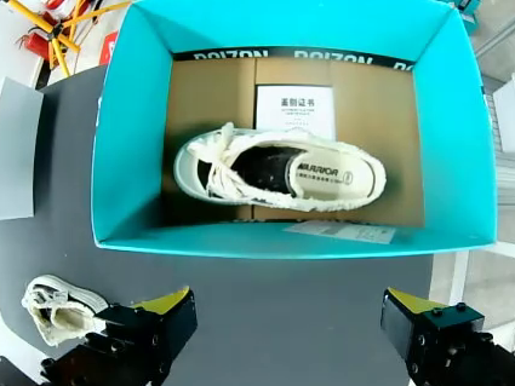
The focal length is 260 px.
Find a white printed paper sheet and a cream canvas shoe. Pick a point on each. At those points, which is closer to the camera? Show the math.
White printed paper sheet: at (295, 109), depth ≈ 34.7 cm
Cream canvas shoe: at (219, 165), depth ≈ 26.1 cm
Depths: 26.1 < 34.7
Closer: cream canvas shoe
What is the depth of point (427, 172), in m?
0.33
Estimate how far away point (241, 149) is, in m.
0.26
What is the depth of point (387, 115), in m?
0.34
